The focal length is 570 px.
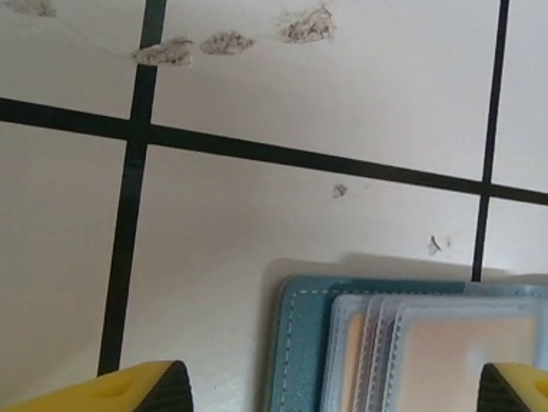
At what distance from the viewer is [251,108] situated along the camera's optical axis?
4.76 inches

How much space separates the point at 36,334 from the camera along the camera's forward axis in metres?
0.104

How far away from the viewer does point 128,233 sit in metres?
0.111

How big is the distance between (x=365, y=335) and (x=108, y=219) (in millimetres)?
64

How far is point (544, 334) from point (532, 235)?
3.1 centimetres

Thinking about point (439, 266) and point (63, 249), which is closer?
point (63, 249)

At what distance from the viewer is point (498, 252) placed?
16.3 cm

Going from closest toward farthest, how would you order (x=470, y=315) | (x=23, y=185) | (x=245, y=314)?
(x=23, y=185) → (x=245, y=314) → (x=470, y=315)

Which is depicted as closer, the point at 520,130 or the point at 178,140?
the point at 178,140

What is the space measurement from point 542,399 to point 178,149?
7.8 centimetres

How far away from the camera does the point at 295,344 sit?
12.6cm

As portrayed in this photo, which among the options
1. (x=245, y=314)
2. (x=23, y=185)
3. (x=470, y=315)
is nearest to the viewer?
(x=23, y=185)

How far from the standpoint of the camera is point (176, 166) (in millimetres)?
114

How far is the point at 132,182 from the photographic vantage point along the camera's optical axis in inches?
4.34

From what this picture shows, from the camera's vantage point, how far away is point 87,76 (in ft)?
0.344

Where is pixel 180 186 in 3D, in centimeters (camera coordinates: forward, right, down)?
(11.5, -1.8, -0.4)

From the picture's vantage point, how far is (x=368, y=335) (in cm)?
13.3

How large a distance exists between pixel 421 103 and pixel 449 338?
0.062 meters

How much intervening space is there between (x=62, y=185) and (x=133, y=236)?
0.016 metres

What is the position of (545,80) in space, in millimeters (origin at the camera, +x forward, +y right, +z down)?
(169, 85, -39)

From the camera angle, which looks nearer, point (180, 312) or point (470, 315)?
point (180, 312)

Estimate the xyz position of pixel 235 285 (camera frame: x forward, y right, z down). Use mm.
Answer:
(122, -8, 17)

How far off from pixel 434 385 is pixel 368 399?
0.072ft
